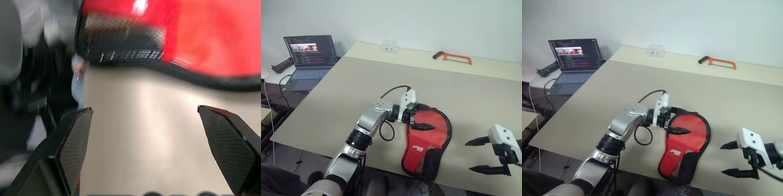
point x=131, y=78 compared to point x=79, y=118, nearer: Point x=79, y=118.
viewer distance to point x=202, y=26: 20 centimeters.
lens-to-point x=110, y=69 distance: 21 centimeters.
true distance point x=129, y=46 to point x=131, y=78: 4 centimeters.
